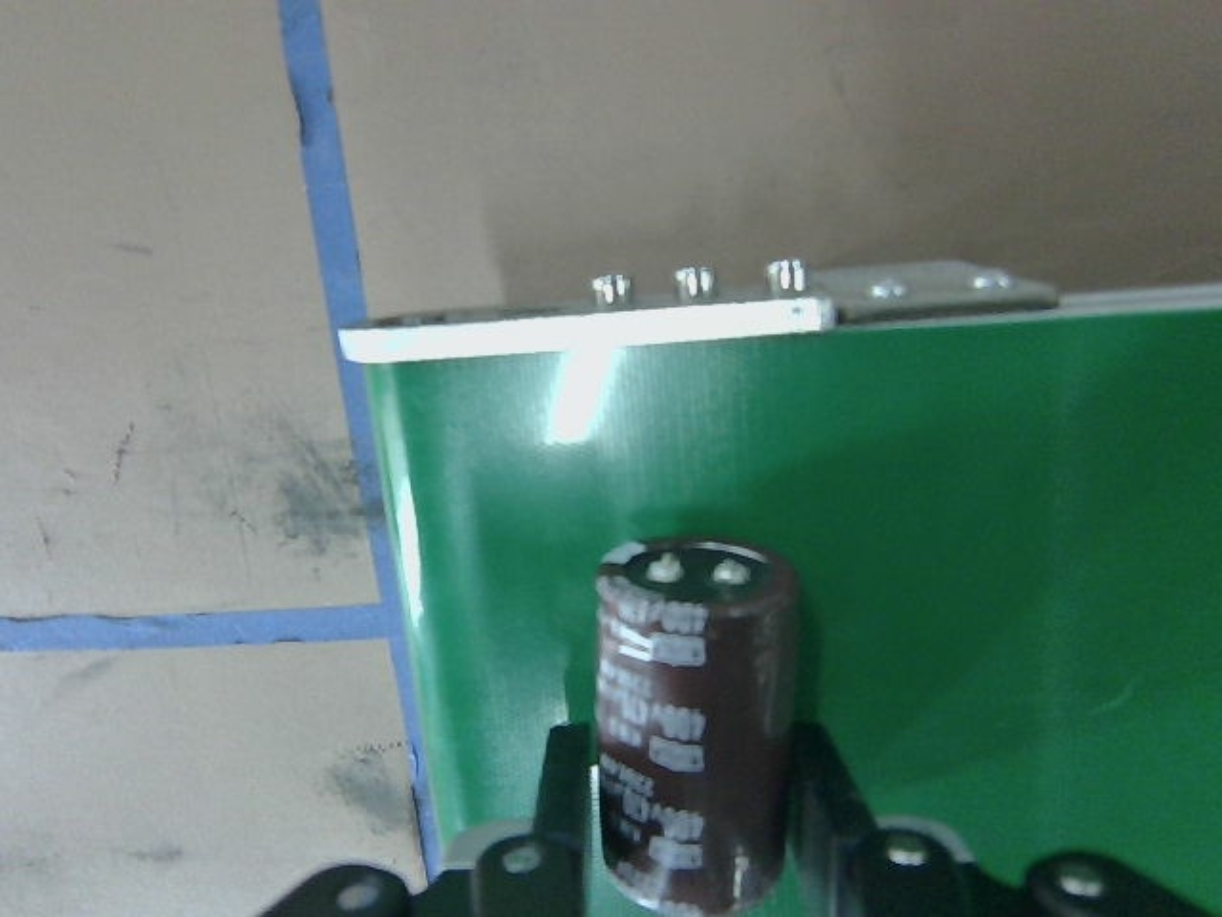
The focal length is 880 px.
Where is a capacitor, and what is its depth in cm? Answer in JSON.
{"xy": [697, 612], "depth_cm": 12.8}
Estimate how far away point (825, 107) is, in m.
0.193
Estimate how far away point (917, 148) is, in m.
0.193
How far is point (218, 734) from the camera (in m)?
0.256
